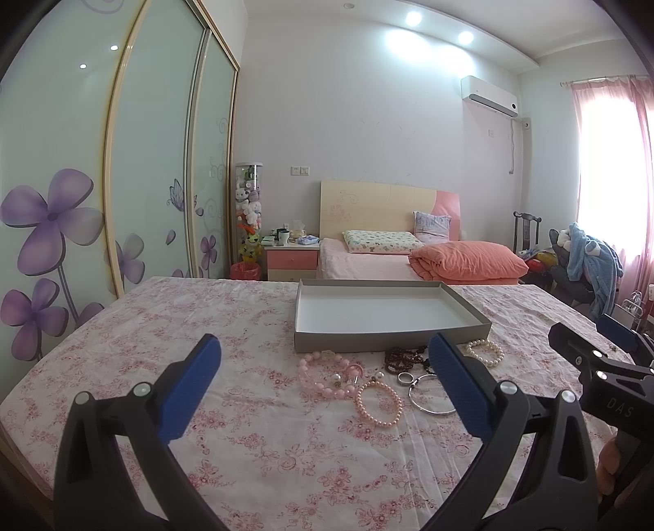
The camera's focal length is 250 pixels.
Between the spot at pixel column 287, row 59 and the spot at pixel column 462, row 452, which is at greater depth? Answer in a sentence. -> The spot at pixel column 287, row 59 is further.
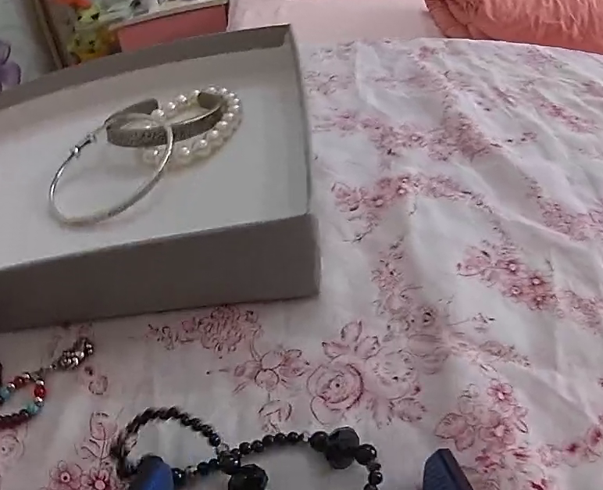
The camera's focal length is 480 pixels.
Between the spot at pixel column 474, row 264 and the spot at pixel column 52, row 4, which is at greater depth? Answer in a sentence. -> The spot at pixel column 52, row 4 is further.
